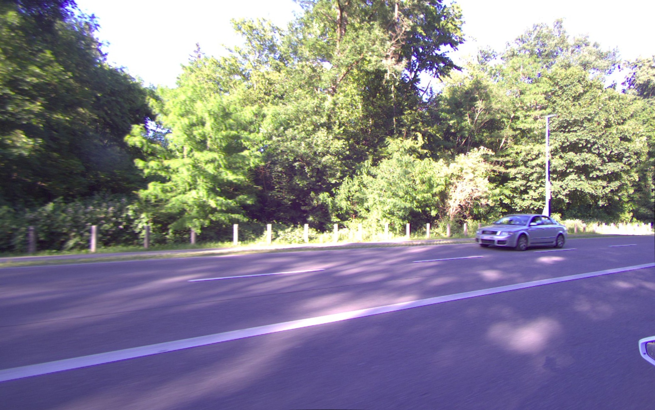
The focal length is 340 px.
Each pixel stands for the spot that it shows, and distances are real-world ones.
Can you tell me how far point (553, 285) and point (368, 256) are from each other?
15.2ft

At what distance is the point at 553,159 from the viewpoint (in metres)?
25.6

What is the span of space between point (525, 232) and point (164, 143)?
16.0 metres

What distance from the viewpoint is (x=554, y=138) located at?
2549 centimetres

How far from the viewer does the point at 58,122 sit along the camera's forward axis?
14.6 m

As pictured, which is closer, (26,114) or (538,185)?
(26,114)

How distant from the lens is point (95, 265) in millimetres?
7629

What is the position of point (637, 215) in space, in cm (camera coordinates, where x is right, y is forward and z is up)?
(3715, 4056, -89)

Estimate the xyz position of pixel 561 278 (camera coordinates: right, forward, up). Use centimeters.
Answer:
(504, 731, -148)

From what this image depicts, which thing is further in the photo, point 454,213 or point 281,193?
point 454,213

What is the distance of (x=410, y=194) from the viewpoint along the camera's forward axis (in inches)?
883

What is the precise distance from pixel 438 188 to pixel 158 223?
18189mm

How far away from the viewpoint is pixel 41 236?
457 inches

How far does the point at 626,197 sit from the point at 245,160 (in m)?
48.2

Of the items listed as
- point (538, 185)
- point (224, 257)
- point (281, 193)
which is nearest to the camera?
point (224, 257)

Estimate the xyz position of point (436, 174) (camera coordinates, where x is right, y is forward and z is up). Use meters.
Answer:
(7.30, 22.96, 2.15)

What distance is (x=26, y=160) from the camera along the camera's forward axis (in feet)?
38.8

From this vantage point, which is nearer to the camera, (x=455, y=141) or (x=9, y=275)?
(x=9, y=275)

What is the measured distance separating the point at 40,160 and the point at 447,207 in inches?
890

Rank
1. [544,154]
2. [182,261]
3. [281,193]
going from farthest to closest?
1. [544,154]
2. [281,193]
3. [182,261]

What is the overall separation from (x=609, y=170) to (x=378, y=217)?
20.0 metres

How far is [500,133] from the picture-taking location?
2717cm

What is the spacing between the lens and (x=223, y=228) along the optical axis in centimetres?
1570
